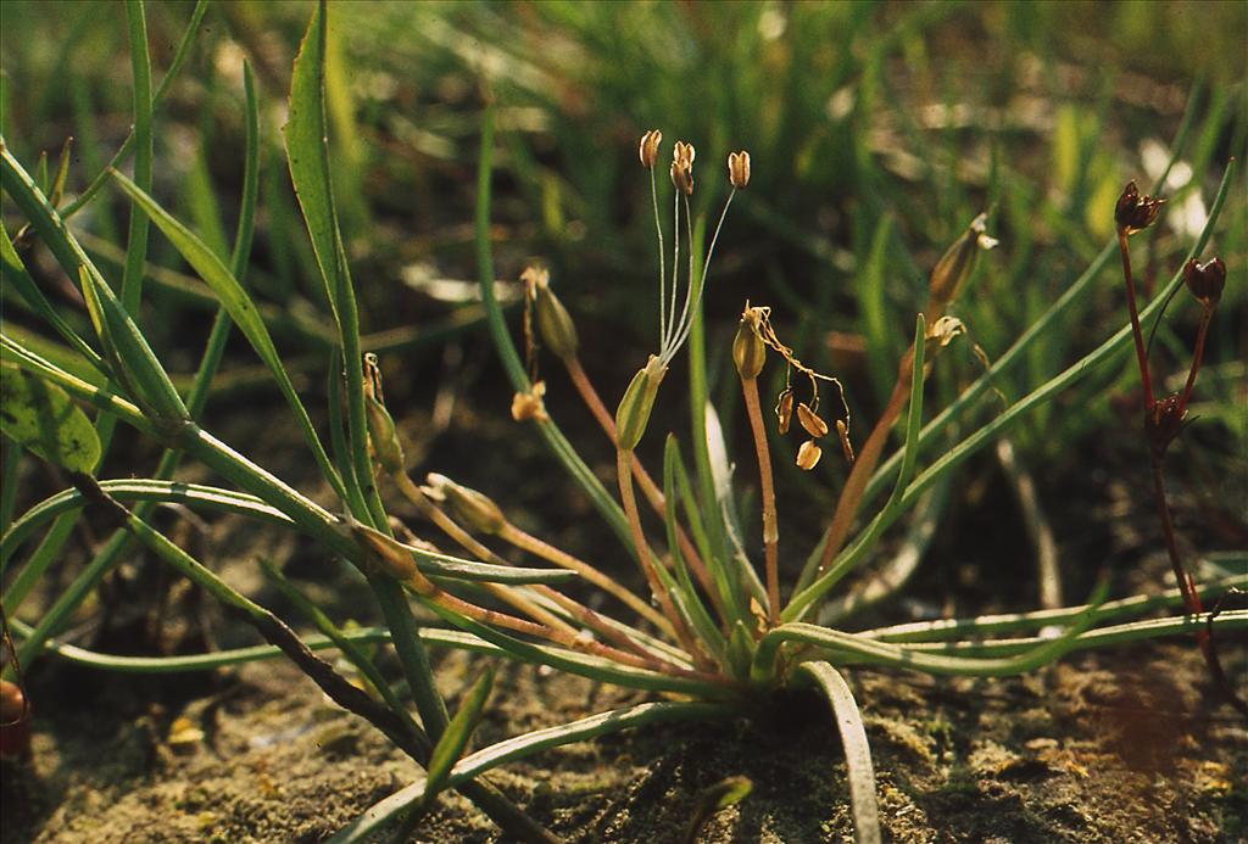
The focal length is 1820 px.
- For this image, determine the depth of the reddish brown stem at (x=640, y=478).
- About 4.1 inches.
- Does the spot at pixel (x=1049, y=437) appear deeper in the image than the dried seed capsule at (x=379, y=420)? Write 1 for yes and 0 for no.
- 1
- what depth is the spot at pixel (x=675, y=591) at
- About 4.0 inches.
